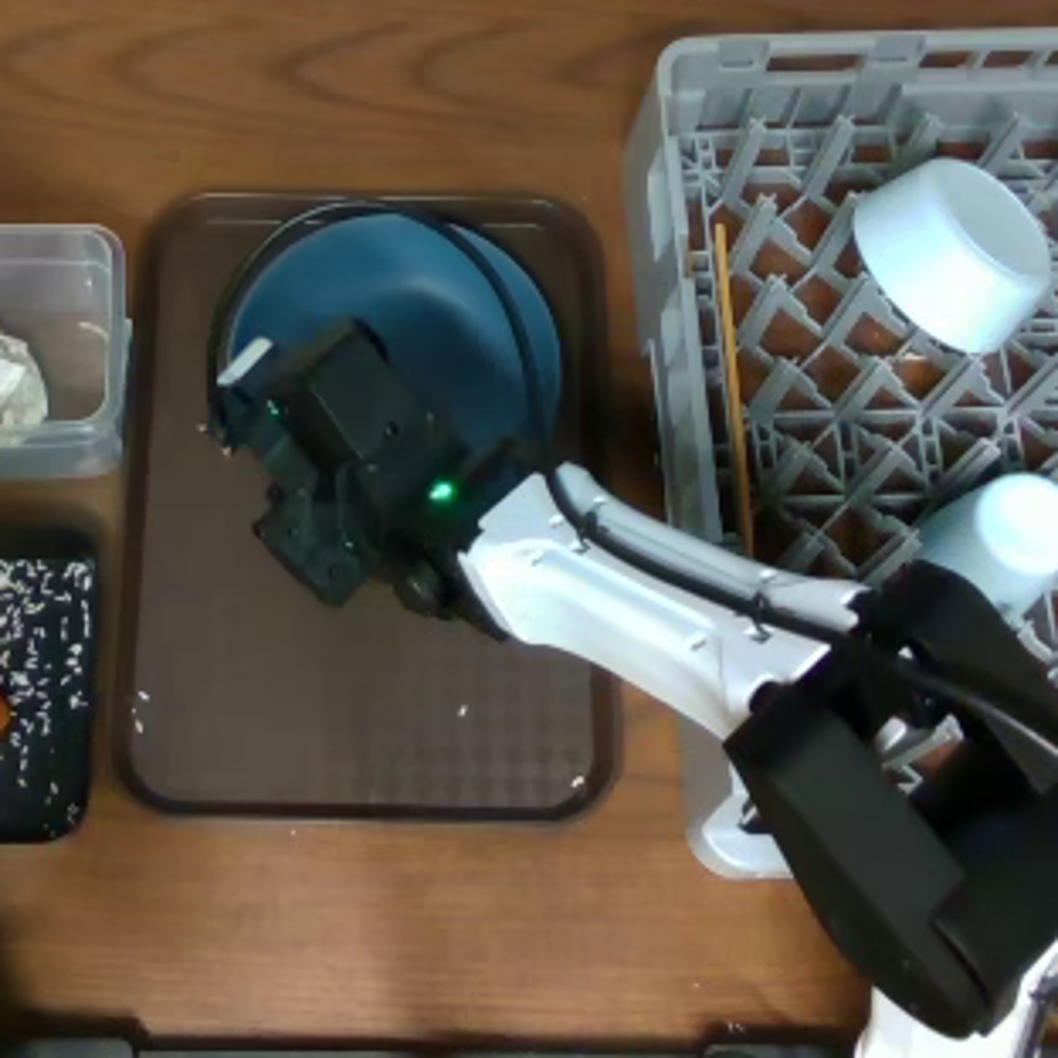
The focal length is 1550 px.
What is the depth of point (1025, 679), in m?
0.482
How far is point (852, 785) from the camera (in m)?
0.467
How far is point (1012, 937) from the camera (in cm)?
47.5
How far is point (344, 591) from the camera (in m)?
0.830
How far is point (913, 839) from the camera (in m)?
0.470
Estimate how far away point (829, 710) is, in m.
0.471
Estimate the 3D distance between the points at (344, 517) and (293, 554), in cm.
5.7
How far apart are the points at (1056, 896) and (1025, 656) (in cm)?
7.5
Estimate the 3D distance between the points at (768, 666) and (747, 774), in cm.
3.8
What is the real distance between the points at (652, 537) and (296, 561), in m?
0.276
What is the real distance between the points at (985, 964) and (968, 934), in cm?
1.1
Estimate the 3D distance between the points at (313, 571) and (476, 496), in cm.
18.8
